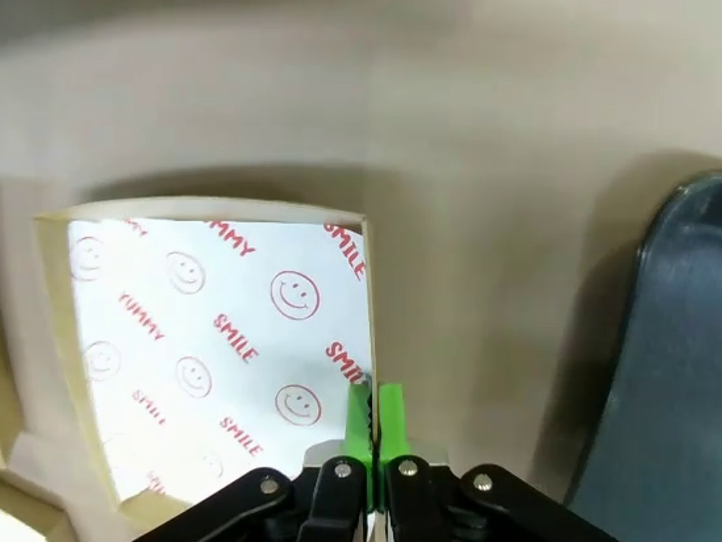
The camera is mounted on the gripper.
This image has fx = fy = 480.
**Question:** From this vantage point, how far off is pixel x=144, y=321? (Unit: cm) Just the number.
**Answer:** 16.8

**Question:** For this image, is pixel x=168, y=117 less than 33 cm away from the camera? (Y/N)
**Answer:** Y

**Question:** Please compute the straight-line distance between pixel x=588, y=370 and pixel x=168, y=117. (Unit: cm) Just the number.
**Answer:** 18.1

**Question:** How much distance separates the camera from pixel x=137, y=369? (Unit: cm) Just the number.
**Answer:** 17.6

